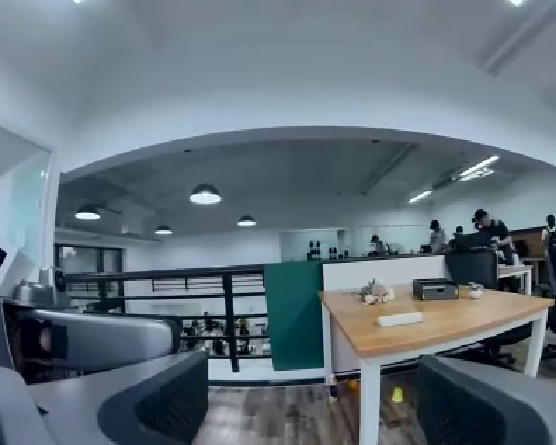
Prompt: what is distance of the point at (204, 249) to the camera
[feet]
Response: 20.7

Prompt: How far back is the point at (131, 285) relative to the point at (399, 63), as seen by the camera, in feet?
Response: 13.9

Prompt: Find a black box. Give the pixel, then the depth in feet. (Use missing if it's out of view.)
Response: (434, 288), 2.9 ft

